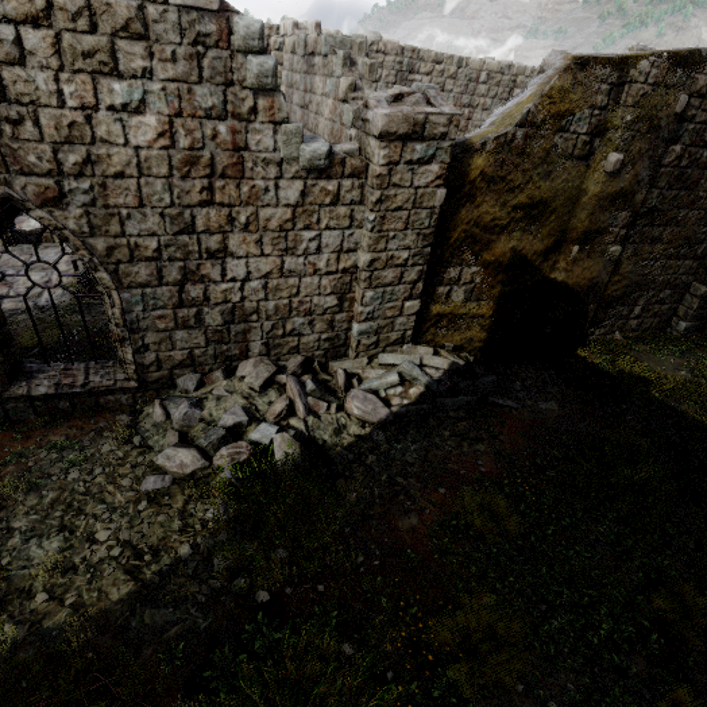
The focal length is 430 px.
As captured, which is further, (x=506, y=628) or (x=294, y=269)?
(x=294, y=269)

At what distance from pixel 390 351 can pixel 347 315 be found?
132 centimetres

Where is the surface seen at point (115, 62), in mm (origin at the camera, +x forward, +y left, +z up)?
(5355, 2993, 3646)

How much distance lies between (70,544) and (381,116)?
7.20m

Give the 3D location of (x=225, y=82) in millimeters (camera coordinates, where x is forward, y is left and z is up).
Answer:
(5806, 1736, 3664)

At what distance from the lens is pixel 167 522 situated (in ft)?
19.2

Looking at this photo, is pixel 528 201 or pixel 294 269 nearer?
pixel 294 269

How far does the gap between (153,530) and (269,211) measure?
4.98 meters

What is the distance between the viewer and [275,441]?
6707 mm

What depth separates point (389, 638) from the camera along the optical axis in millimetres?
4665

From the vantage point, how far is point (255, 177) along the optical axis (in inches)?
259

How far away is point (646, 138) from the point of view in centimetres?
823

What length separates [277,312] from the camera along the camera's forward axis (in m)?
7.97

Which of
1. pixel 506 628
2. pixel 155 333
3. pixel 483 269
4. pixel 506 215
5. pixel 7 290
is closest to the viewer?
pixel 506 628

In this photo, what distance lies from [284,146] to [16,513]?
6388 millimetres

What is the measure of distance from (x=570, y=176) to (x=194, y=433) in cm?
842

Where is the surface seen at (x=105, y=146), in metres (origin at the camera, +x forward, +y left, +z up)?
(5.78, 3.36, 2.80)

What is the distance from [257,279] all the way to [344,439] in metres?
3.16

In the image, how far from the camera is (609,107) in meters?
7.89

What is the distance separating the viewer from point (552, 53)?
287 inches

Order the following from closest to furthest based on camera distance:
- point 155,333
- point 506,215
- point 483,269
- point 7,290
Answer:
point 155,333, point 506,215, point 483,269, point 7,290

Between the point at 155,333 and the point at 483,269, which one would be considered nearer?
the point at 155,333

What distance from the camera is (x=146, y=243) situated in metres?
6.60
